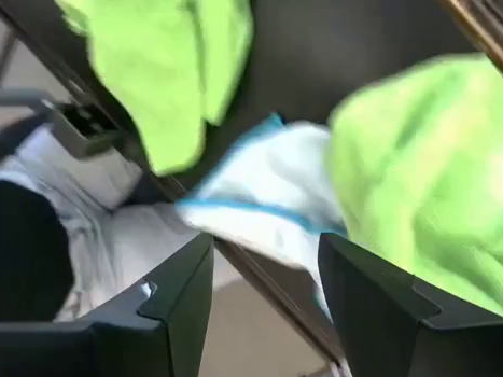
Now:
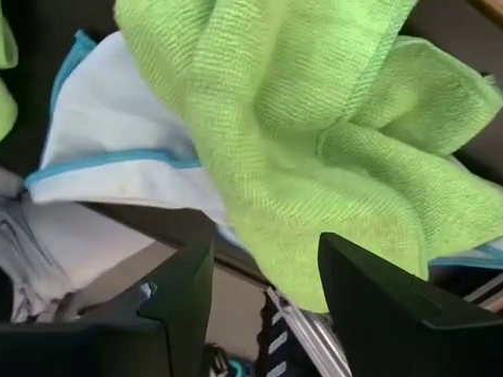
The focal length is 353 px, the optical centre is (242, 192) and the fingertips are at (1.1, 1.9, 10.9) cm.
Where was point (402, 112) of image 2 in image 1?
out of view
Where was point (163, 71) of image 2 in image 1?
[353, 168]
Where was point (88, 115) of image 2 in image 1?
[254, 173]
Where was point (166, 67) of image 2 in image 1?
[360, 166]
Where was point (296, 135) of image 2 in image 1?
[432, 242]
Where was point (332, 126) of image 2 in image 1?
[461, 244]
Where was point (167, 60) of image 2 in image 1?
[363, 163]
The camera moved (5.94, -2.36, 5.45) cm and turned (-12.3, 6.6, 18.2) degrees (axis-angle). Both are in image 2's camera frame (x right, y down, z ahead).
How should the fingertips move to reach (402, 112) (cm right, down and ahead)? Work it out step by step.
In image 1: out of view, so can't triangulate
Depth ≈ 17.9 cm
Right of the camera = (x - centre x) · depth / focal length = (402 - 242) · 17.9 / 353 = 8.1 cm
Down from the camera = (y - centre y) · depth / focal length = (112 - 192) · 17.9 / 353 = -4.1 cm
Offset = (right, down, depth) - fingertips = (8.1, -4.1, 17.9) - (1.1, 1.9, 10.9) = (7.0, -6.0, 7.0) cm
Would closing now pinch that exact spot? no
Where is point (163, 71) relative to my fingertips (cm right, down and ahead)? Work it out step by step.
In image 1: (353, 168)
Lens distortion: small
Corrected for the turn = (353, 168) rotated by (12.3, -6.6, -18.2) degrees = (289, 64)
Disparity in x = 289 - 163 = 126 px
Pixels from centre = 289 - 242 = 47 px
Depth = (focal length · move right - pixels from centre · move ahead) / disparity = (353 · 5.94 - 47 · 5.45) / 126 = (2096.82 - 256.15) / 126 = 1840.67 / 126 = 14.6 cm
Right of the camera = (x - centre x) · depth / focal length = (163 - 242) · 14.6 / 353 = -3.3 cm
Down from the camera = (y - centre y) · depth / focal length = (71 - 192) · 14.6 / 353 = -5.0 cm
Offset = (right, down, depth) - fingertips = (-3.3, -5.0, 14.6) - (1.1, 1.9, 10.9) = (-4.4, -6.9, 3.7) cm
Would closing now pinch that exact spot? no
